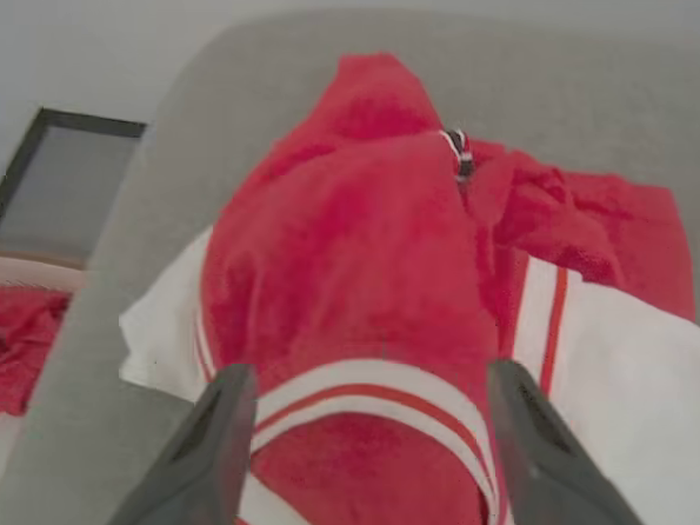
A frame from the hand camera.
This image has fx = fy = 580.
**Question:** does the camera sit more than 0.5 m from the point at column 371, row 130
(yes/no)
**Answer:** no

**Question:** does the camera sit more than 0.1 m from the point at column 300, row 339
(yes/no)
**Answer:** yes

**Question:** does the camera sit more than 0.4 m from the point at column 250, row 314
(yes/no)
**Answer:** no

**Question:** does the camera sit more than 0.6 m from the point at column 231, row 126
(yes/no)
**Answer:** no

